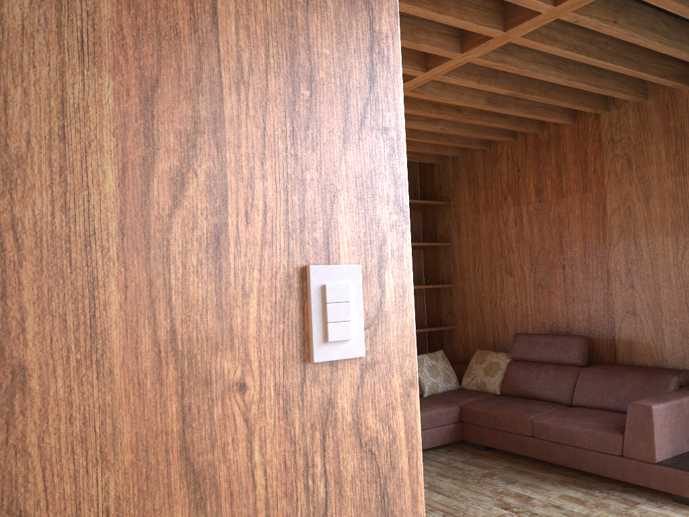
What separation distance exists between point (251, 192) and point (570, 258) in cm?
406

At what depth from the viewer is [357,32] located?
2.77ft

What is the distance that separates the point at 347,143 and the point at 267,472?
0.44m

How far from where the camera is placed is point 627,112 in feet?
13.2

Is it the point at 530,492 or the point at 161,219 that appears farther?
the point at 530,492

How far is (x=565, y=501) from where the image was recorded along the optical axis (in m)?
3.09

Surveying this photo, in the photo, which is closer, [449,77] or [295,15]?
[295,15]

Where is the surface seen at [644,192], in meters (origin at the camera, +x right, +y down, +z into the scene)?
(1.91, -0.46, 3.93)

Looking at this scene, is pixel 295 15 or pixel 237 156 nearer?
pixel 237 156

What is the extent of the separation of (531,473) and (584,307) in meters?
1.35

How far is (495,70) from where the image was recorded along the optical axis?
11.6 ft

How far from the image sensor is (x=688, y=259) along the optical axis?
3697 millimetres

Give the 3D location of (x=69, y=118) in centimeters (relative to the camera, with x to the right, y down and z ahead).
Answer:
(-30, -15, 63)

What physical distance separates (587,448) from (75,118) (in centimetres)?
343

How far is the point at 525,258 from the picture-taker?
476cm

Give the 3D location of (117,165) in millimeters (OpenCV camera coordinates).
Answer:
(-259, -106, 652)

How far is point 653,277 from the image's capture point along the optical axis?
388 centimetres

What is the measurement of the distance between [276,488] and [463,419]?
12.2 ft

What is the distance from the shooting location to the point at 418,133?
4640 mm

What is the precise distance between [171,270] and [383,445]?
38cm

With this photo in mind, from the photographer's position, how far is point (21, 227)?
0.60m

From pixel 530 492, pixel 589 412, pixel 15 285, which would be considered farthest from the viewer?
pixel 589 412

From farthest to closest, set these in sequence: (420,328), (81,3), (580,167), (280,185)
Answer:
(420,328), (580,167), (280,185), (81,3)
